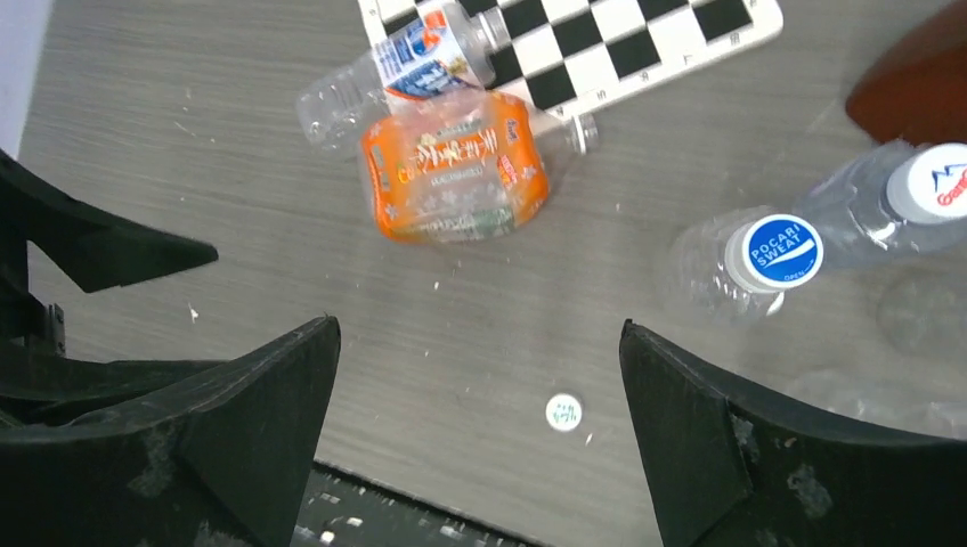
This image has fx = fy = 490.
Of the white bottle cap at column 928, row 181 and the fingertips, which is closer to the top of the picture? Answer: the white bottle cap at column 928, row 181
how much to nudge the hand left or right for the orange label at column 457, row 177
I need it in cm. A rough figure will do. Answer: 2 cm to the left
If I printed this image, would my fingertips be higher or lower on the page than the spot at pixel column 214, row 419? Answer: higher
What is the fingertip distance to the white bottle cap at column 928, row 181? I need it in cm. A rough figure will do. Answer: approximately 20 cm
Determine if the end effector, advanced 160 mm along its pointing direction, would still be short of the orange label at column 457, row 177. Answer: yes
